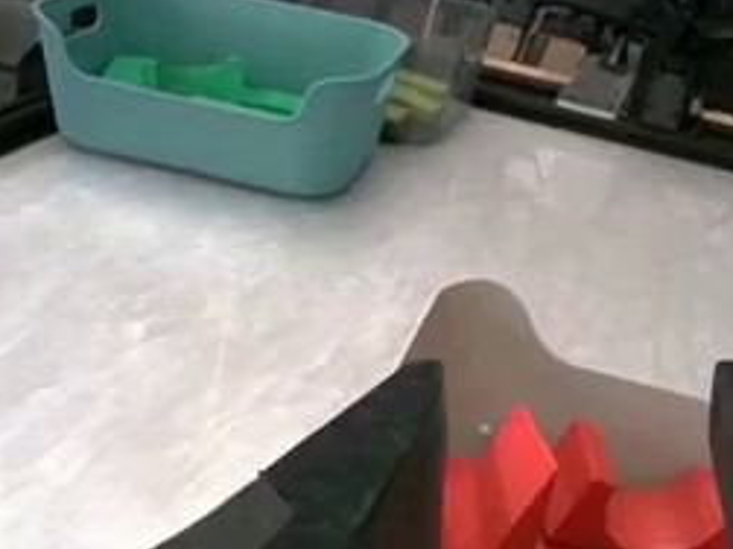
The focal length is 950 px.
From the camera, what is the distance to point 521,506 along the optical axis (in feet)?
0.837

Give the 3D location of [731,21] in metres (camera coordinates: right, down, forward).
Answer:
(0.279, -0.193, 0.688)

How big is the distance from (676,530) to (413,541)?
10.56 inches

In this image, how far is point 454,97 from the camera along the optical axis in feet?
2.392

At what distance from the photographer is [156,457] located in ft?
1.182

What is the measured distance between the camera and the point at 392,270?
513mm

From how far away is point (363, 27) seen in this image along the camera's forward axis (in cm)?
64.8

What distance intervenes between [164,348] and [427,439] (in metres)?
0.349

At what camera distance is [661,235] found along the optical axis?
1.991 ft

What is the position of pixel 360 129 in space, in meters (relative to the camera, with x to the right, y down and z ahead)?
(-0.002, -0.087, 0.571)

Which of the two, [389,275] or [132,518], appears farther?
[389,275]

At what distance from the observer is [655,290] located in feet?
1.741

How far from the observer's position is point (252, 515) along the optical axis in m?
0.071

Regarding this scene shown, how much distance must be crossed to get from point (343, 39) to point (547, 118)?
222 mm

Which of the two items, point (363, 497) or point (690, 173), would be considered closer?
point (363, 497)

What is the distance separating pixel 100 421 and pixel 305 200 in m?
0.236

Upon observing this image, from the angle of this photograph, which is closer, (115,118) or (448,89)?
(115,118)

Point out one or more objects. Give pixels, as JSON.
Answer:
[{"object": "red blocks", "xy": [553, 515]}]
